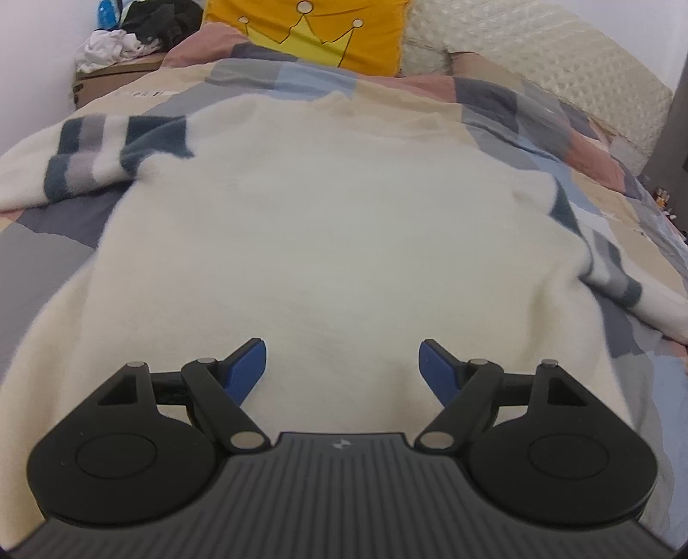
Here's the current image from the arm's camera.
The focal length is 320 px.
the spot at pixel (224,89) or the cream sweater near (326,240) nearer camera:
the cream sweater near (326,240)
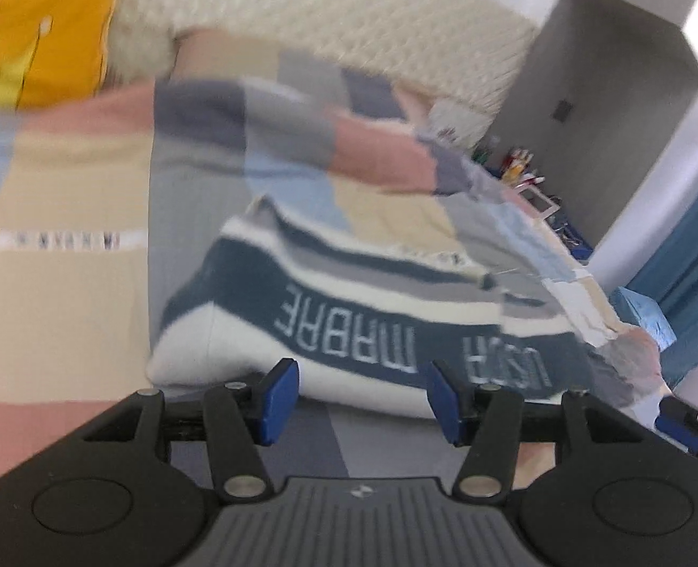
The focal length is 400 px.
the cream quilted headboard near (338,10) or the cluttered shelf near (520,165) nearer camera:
the cream quilted headboard
